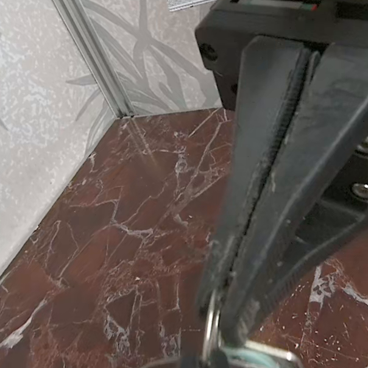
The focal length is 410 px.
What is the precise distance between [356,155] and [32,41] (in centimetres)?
73.0

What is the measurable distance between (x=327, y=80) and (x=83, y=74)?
30.95 inches

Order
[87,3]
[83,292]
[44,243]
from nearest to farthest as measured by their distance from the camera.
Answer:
[83,292], [44,243], [87,3]

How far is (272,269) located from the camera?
0.372 ft

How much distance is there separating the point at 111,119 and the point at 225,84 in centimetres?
74.8

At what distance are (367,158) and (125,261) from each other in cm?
46.5

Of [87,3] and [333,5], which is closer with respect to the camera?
[333,5]

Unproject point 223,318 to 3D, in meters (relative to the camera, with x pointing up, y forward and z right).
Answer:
(-0.031, 0.107, 0.010)

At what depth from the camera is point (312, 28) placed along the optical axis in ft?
0.402

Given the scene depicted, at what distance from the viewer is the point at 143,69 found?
844mm

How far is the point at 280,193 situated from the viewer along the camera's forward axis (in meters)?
0.109

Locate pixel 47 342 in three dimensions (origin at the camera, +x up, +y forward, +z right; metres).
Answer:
(-0.171, 0.513, -0.159)

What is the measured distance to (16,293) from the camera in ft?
1.967

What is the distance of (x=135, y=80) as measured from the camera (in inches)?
34.27

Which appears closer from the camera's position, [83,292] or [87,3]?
[83,292]

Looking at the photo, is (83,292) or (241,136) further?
(83,292)

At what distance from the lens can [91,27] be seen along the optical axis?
81.4 cm

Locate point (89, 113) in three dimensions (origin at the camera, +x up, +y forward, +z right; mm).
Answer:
(141, 850, -192)

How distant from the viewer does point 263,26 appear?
13.1 centimetres

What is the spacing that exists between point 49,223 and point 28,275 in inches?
3.74

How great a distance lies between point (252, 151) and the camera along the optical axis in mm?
116

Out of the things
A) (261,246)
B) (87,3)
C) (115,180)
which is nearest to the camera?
(261,246)

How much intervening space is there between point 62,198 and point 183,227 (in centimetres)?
26.8
